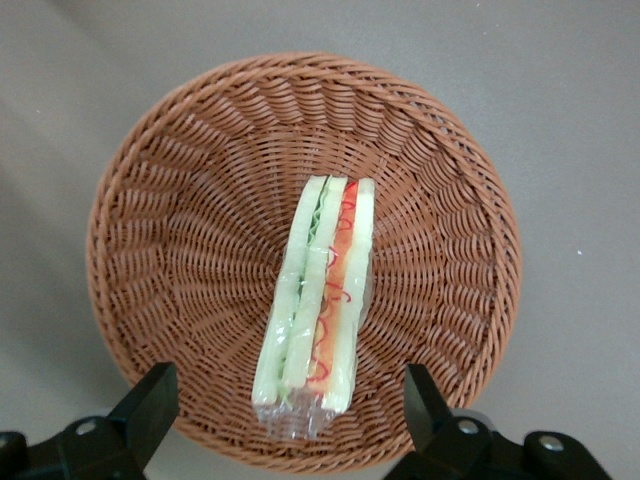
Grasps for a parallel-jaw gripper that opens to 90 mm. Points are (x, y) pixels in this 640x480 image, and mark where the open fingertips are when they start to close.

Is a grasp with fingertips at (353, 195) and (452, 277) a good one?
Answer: No

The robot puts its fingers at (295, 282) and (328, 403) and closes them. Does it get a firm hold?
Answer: No

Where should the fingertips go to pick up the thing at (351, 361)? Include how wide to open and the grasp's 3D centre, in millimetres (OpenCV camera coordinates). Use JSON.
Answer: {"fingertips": [[237, 326], [387, 315]], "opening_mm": 85, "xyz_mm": [-6, 42, 217]}

